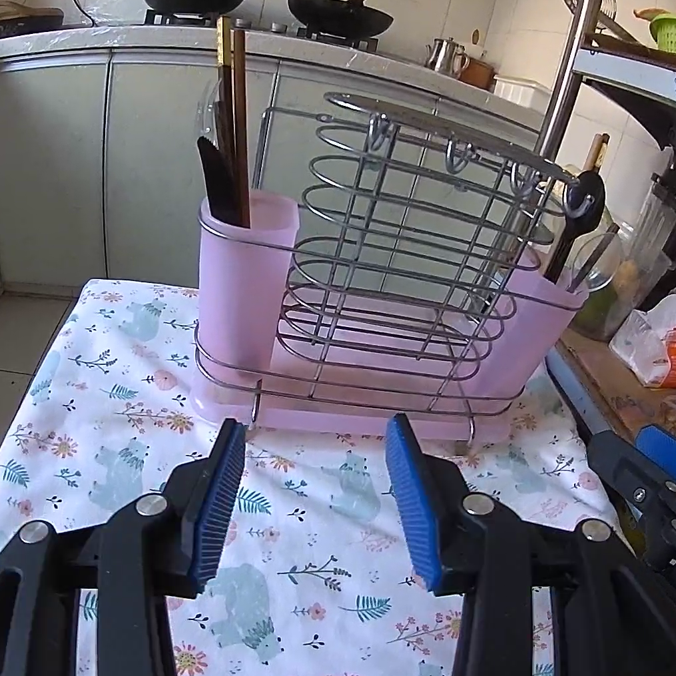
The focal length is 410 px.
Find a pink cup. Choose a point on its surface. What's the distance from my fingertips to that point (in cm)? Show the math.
Where the fingertips would meet: at (314, 429), depth: about 13.1 cm
Pink cup: at (241, 275), depth: about 22.4 cm
Ahead = object depth - fingertip depth = 22.4 - 13.1 = 9.3 cm
Right of the fingertips: about -4.0 cm
Down from the fingertips: about -6.1 cm
Straight-line distance = sqrt(ahead^2 + right^2 + down^2) = sqrt(9.3^2 + (-4.0)^2 + (-6.1)^2) = 11.8 cm
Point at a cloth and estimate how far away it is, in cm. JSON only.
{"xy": [315, 627], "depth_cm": 19.0}
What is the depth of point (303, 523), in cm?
24.8
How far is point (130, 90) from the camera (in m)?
0.755
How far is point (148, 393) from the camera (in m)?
0.304
